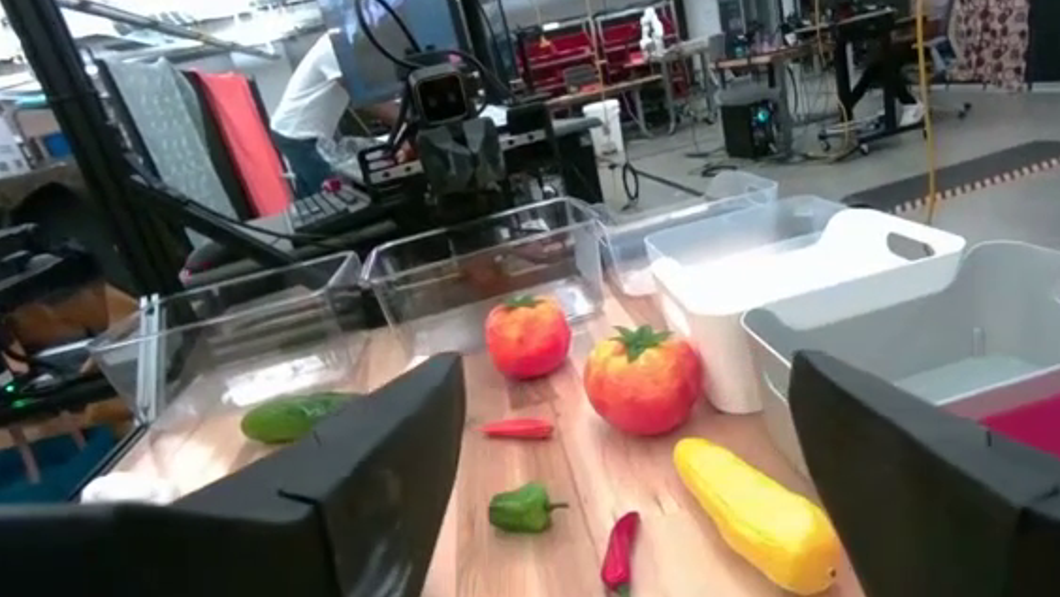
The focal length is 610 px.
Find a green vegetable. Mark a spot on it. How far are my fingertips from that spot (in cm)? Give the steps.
Where the fingertips would meet: pixel (632, 380), depth ~ 10.9 cm
Green vegetable: pixel (520, 507), depth ~ 34.2 cm
Ahead = object depth - fingertip depth = 34.2 - 10.9 = 23.3 cm
Right of the fingertips ~ -4.0 cm
Down from the fingertips ~ 11.1 cm
Distance = sqrt(ahead**2 + right**2 + down**2) = sqrt(23.3**2 + (-4.0)**2 + 11.1**2) = 26.1 cm
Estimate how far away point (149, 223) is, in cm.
75.1
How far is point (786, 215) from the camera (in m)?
0.671
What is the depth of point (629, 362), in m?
0.397
